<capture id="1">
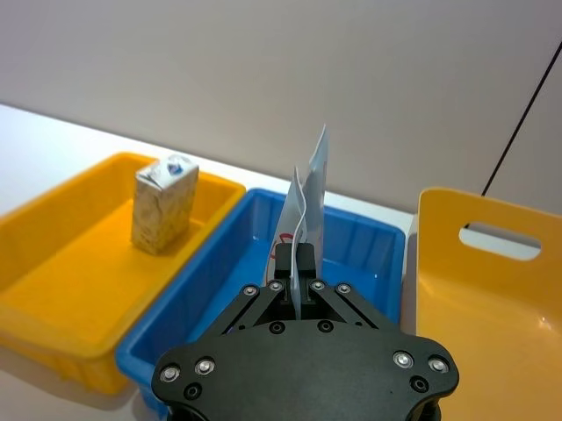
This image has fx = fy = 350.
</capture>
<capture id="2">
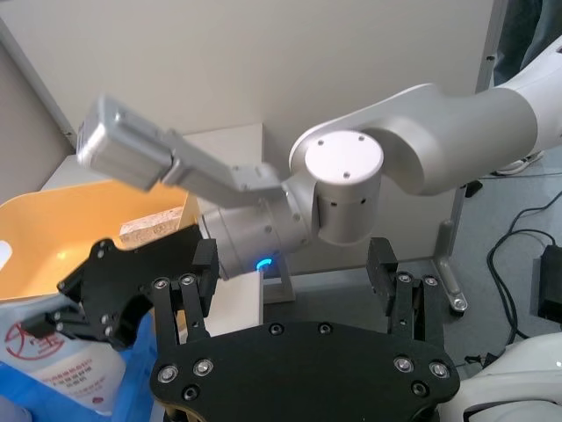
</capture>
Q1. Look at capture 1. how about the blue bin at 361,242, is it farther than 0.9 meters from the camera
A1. no

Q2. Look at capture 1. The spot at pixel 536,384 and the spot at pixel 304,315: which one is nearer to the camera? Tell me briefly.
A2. Going with the spot at pixel 304,315.

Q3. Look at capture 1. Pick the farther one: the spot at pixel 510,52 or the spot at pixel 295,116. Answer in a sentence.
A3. The spot at pixel 295,116, it's more distant.

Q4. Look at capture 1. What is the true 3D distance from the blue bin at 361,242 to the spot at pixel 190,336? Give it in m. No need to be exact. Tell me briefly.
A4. Looks like 0.20 meters.

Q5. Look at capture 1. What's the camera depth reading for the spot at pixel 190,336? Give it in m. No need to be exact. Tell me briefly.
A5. About 0.30 meters.

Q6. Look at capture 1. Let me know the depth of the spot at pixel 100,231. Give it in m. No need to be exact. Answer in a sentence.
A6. Its depth is about 0.40 meters.

